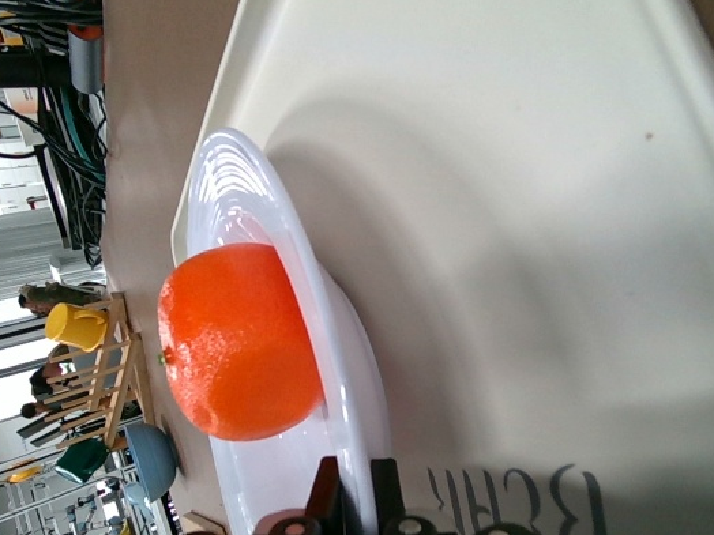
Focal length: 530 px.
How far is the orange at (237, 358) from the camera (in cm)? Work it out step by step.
Actual size ~ 6.7 cm
Endpoints: (203, 254), (264, 437)
Size in pixels = sqrt((264 - 203)**2 + (437 - 254)**2) = 193 px
Depth = focal length * actual size / size in pixels = 530 * 6.7 / 193 = 18.4 cm
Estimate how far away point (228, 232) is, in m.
0.24
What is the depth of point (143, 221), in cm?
58.5
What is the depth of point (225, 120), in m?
0.26
